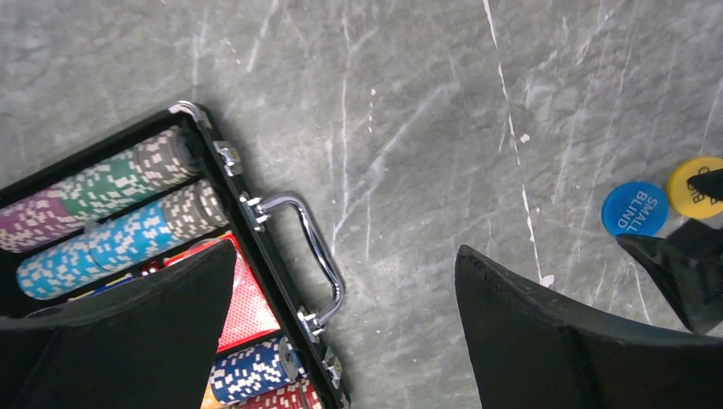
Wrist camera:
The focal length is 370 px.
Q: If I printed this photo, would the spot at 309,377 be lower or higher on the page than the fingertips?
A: lower
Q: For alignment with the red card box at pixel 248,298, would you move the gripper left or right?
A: left
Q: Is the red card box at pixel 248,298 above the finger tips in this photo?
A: no
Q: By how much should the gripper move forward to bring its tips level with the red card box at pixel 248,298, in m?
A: 0.051
